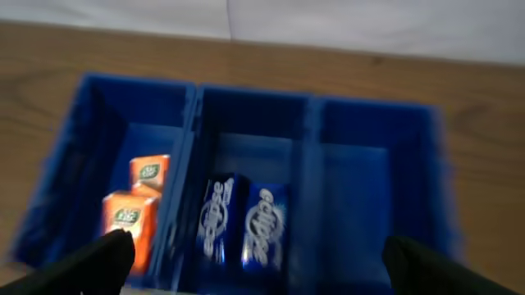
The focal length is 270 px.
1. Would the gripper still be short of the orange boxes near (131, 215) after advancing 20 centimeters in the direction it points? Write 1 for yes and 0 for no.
0
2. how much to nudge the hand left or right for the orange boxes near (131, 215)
left: 10.7 centimeters
